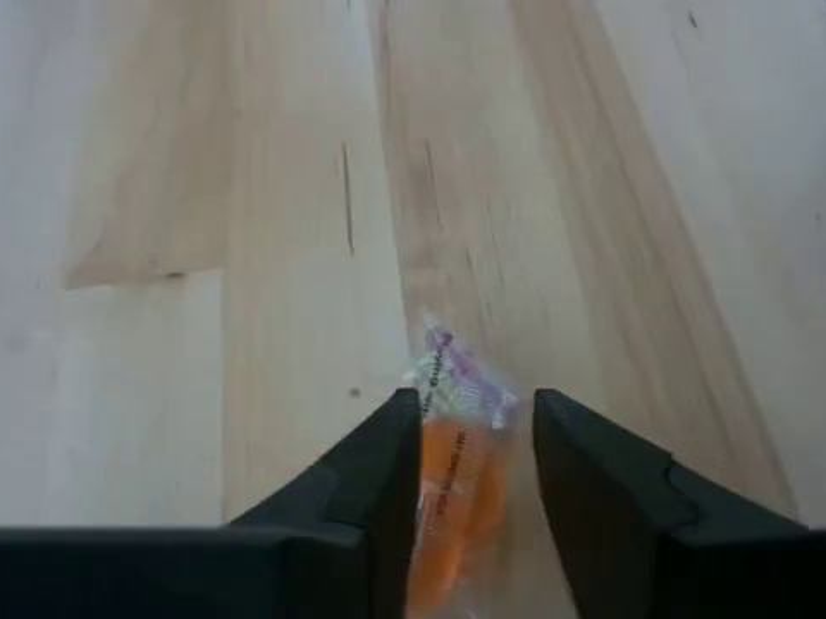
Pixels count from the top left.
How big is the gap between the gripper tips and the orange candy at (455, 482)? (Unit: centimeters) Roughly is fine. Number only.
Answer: 2
